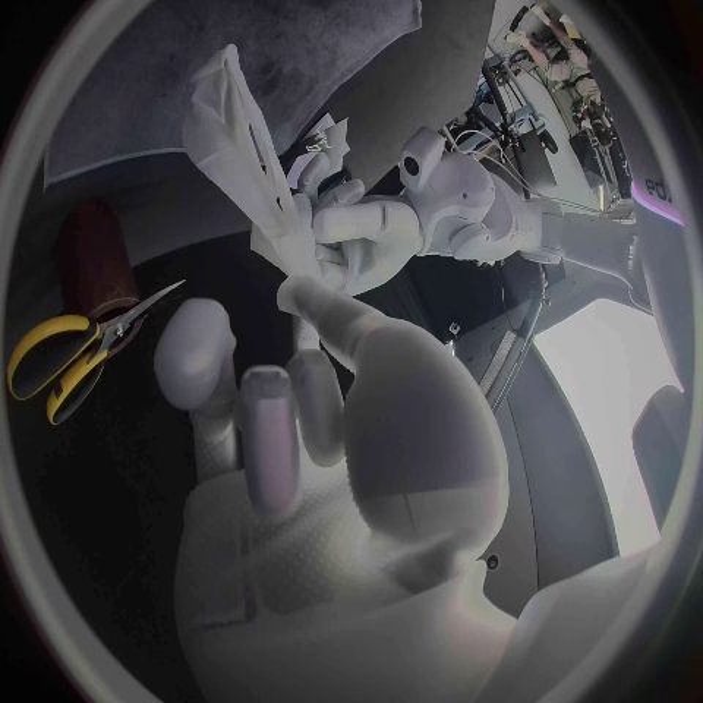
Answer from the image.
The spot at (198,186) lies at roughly 18.1 cm from the camera.
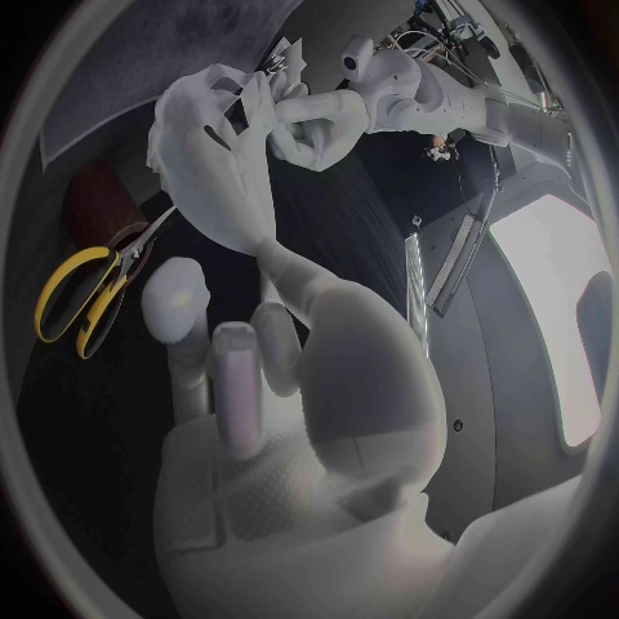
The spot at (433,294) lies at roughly 60.2 cm from the camera.
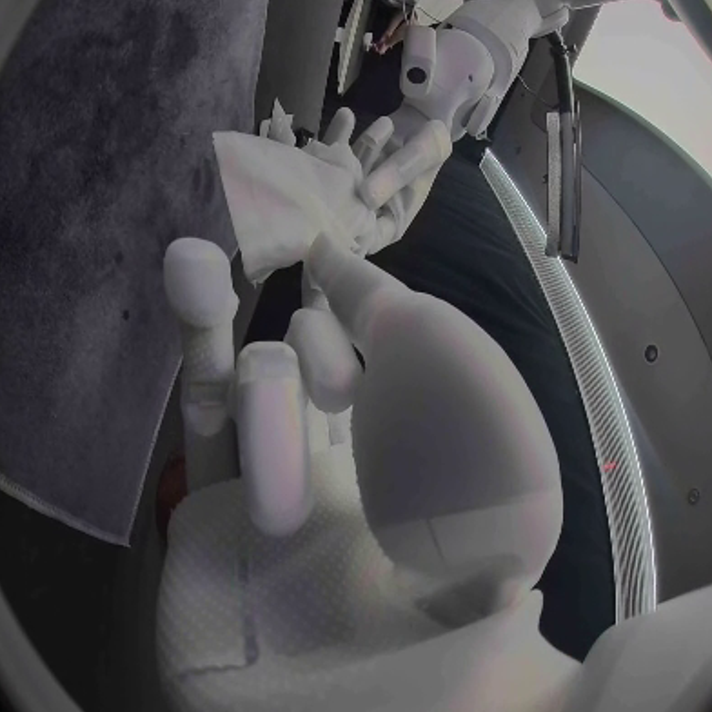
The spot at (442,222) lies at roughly 148.2 cm from the camera.
